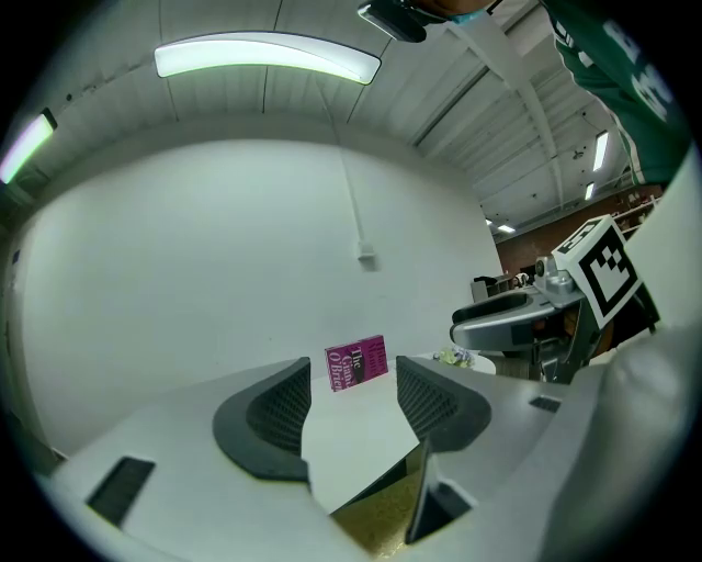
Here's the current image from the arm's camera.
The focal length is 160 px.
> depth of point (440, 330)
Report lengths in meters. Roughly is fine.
0.97 m
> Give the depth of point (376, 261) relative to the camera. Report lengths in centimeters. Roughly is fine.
89 cm
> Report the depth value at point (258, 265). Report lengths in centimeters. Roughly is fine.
66 cm
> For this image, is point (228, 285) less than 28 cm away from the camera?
no
